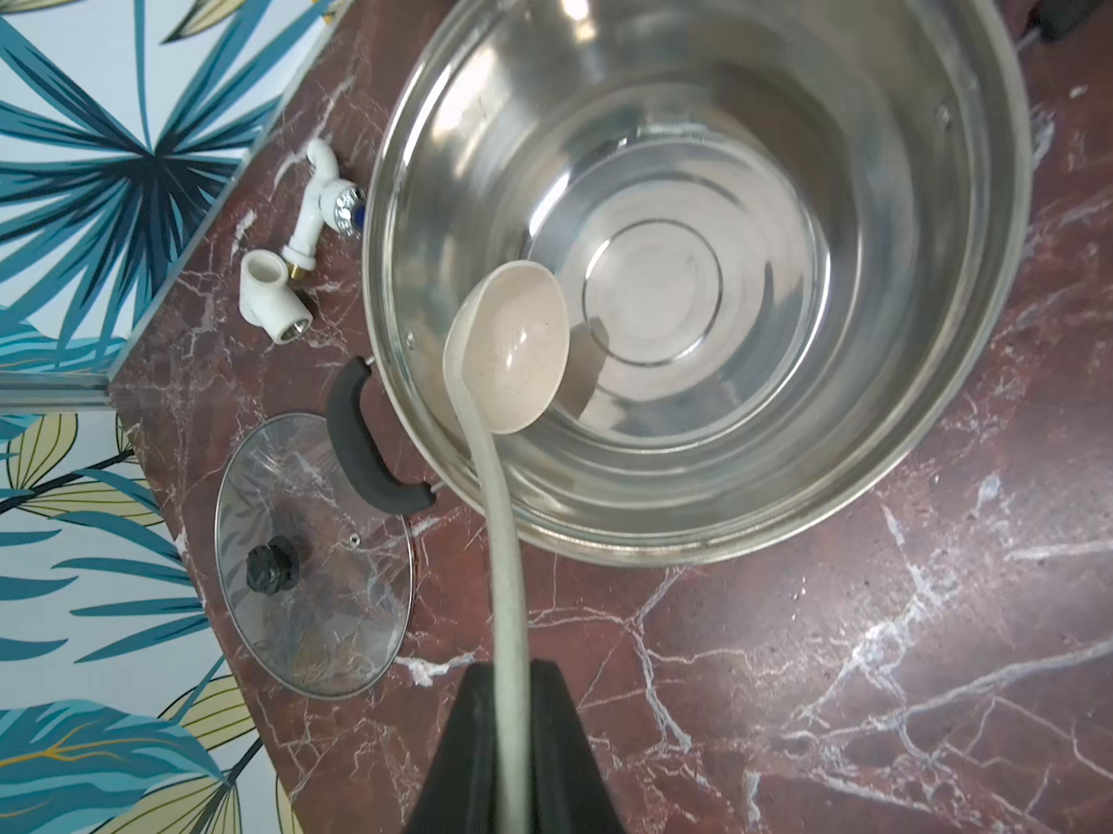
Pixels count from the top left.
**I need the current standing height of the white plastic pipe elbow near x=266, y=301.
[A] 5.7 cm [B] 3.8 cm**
A

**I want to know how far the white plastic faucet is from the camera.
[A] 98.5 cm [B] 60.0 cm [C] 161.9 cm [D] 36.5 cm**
D

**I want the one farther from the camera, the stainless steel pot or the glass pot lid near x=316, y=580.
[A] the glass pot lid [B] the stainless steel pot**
A

